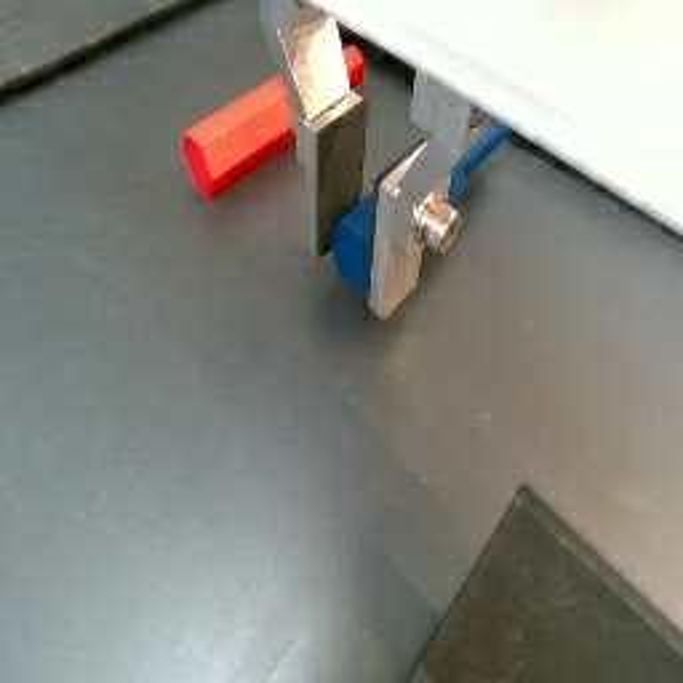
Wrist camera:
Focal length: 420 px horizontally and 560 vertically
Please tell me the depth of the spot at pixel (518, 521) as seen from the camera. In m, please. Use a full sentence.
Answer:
Along the camera's viewing axis, the spot at pixel (518, 521) is 0.085 m out.
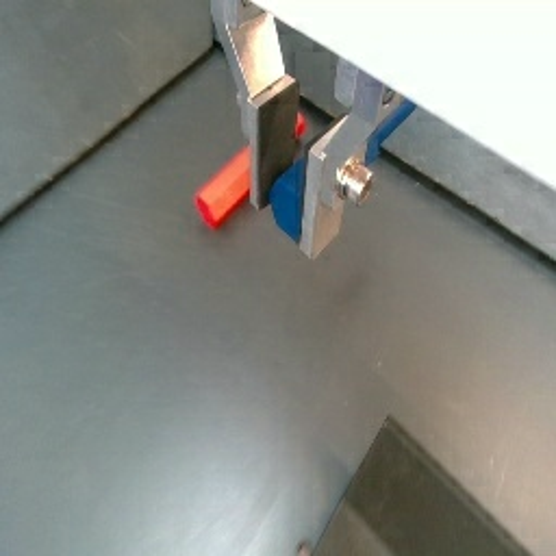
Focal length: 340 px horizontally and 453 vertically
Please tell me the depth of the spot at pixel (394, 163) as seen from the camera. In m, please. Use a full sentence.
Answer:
Along the camera's viewing axis, the spot at pixel (394, 163) is 0.268 m out.
